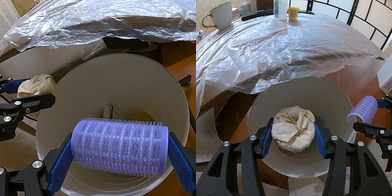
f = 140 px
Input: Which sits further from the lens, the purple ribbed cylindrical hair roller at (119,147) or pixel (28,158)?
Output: pixel (28,158)
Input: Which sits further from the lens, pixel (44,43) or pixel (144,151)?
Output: pixel (44,43)
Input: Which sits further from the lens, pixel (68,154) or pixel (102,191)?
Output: pixel (102,191)
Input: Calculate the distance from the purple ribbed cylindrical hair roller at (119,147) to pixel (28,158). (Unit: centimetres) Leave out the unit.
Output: 60.7
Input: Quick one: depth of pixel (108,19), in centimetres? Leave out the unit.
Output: 12.0
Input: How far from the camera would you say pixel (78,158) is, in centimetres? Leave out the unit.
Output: 10.3
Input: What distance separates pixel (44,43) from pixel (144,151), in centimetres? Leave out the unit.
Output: 15.5
